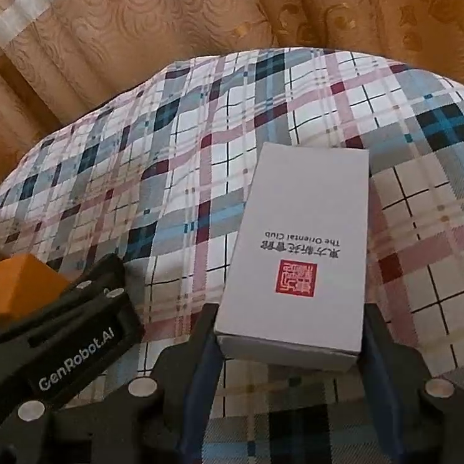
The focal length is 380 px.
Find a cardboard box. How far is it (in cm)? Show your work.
Pixel: (291, 304)
Opposite edges: (233, 251), (365, 261)
Size in the image = √((365 - 233)² + (261 - 251)²) = 132 px
Real size ≈ 4.0 cm
Distance from the camera = focal length × real size / size in the image = 380 × 4.0 / 132 = 11.5 cm
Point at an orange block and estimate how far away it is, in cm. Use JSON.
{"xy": [24, 285], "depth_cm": 16.5}
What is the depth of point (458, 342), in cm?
10.3
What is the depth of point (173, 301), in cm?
16.3
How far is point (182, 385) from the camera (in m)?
0.079
